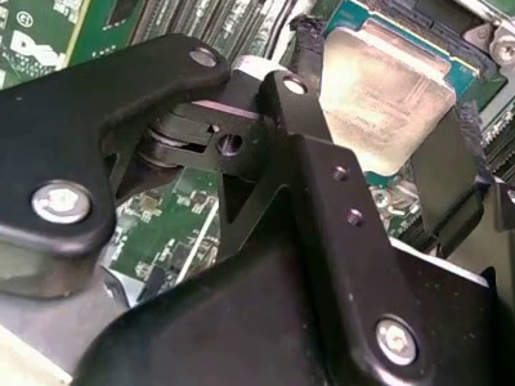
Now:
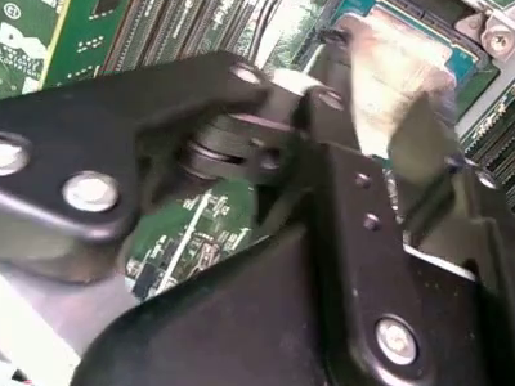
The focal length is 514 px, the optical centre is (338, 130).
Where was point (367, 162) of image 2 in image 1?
moved
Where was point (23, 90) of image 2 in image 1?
hidden
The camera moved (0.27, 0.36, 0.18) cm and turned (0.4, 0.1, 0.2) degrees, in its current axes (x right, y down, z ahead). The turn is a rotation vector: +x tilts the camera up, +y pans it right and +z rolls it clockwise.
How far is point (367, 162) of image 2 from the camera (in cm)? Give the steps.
In image 1: it moved, so can't triangulate
Depth ≈ 9.3 cm
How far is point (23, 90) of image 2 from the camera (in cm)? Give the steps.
In image 1: hidden, so can't triangulate
Depth ≈ 17.8 cm
